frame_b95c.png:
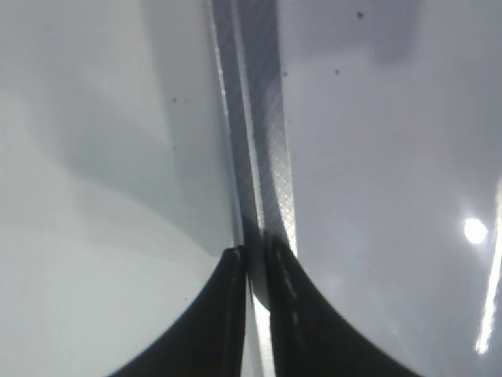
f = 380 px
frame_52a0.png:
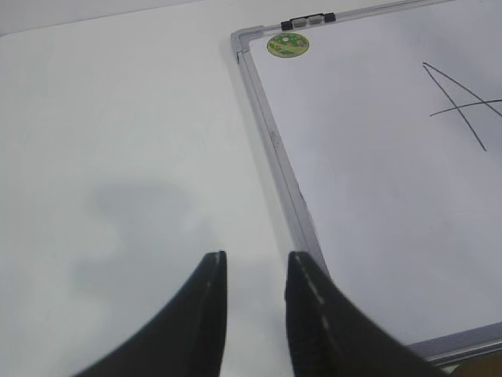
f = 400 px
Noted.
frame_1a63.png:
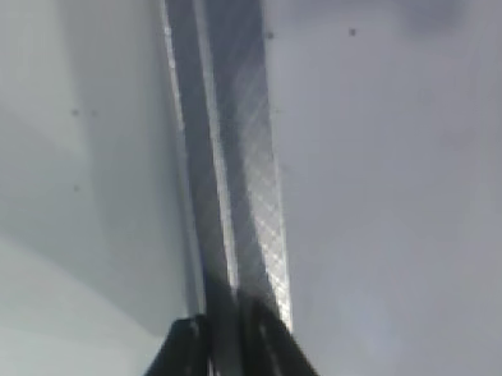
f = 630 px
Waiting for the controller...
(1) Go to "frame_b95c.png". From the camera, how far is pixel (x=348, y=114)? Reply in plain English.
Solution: Pixel (x=348, y=114) appears at a camera distance of 11.9cm.
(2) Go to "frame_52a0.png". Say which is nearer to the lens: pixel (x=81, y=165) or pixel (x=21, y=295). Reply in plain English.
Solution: Of the two, pixel (x=81, y=165) and pixel (x=21, y=295), the one nearest the camera is pixel (x=21, y=295).
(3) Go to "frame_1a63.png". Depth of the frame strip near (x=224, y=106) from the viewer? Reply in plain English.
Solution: Relative to the camera, the frame strip near (x=224, y=106) sits at a depth of 11.1cm.
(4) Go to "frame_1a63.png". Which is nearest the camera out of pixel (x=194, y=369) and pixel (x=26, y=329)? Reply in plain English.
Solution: Of pixel (x=26, y=329) and pixel (x=194, y=369), the one nearer the lens is pixel (x=194, y=369).
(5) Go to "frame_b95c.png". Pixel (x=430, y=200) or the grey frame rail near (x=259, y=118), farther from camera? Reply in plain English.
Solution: Ranking pixel (x=430, y=200) and the grey frame rail near (x=259, y=118) by depth, the farther comes out as pixel (x=430, y=200).
